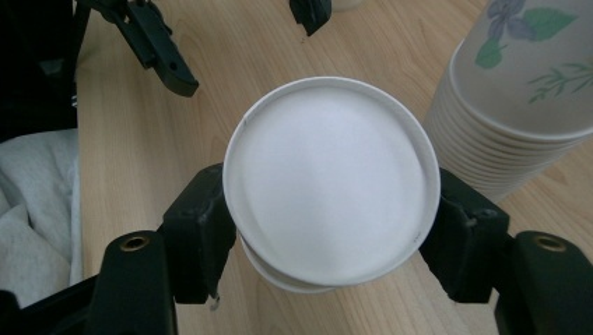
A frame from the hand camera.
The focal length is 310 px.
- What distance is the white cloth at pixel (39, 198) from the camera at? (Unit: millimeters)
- About 267 millimeters.
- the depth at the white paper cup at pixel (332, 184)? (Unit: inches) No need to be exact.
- Close to 3 inches.
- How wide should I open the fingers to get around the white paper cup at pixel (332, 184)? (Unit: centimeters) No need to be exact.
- Maybe 5 centimeters.
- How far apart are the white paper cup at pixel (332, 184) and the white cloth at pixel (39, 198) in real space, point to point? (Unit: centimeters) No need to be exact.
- 30 centimeters or so.
